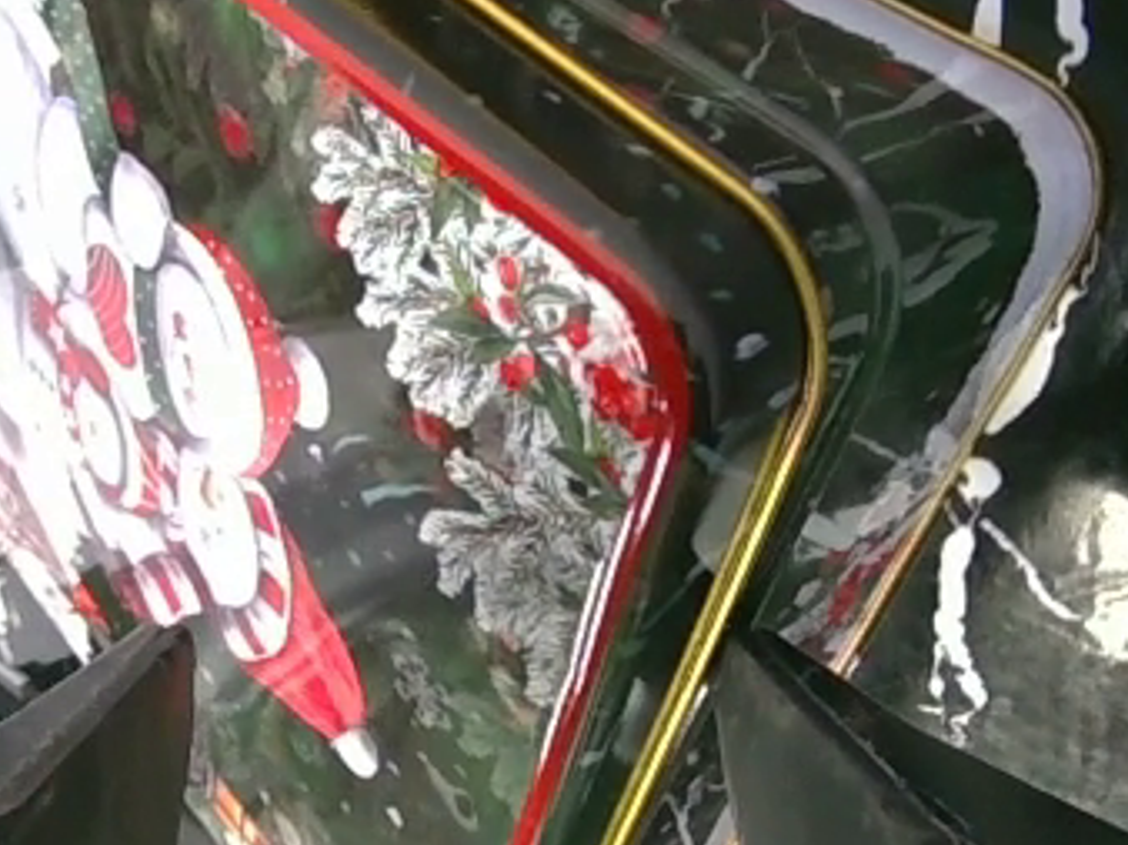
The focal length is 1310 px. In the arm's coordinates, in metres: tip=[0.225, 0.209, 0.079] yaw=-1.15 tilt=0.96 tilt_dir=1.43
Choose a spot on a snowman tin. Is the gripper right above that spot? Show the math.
Snowman tin: pixel (422, 328)
Going straight down, the gripper lands at: (451, 655)
Error right in the picture: about 0.000 m
Error up in the picture: about 0.039 m
Picture right, in the arm's axes = (cos(yaw), sin(yaw)) = (cos(-1.15), sin(-1.15)) = (0.408, -0.913)
Picture up, in the arm's axes = (-sin(yaw), cos(yaw)) = (0.913, 0.408)
Move = error right * picture right + error up * picture up = 0.000 * (0.408, -0.913) + 0.039 * (0.913, 0.408) = (0.036, 0.016) m
New position = tip + move = (0.225, 0.209) + (0.036, 0.016) = (0.261, 0.225) m
Length of the move = sqrt(0.036^2 + 0.016^2) = 0.039 m
Lined up (within 0.02 m)? 0.039 >= 0.02, so no
